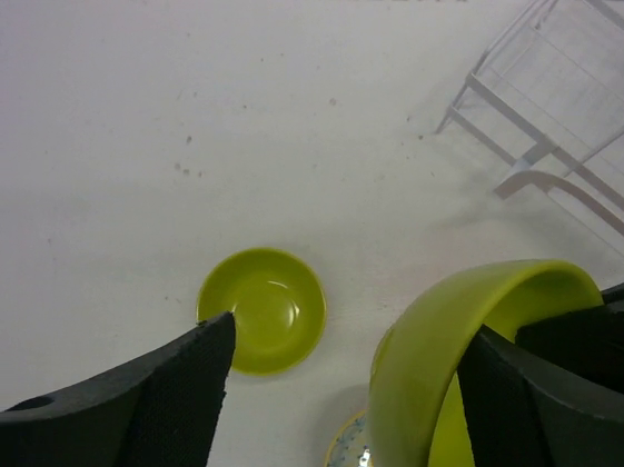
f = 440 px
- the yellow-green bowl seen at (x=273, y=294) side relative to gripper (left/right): Left
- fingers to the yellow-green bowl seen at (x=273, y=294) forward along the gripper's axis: 18.5 cm
